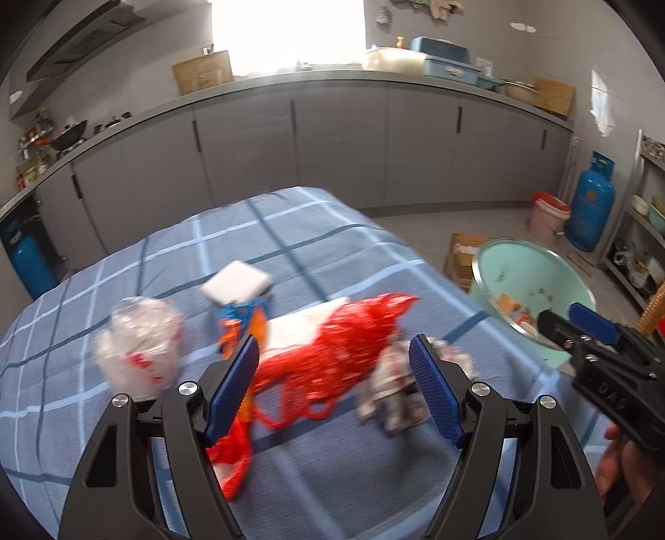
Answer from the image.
The camera sees the point at (341,374) at a depth of 0.174 meters.
Between the point at (302,92) and the point at (332,343), the one that lies farther from the camera is the point at (302,92).
The depth at the point at (429,114) is 1.002 meters.
The distance from the camera to the point at (486,448) is 0.046 meters.
The point at (213,413) lies at roughly 0.063 meters from the camera.
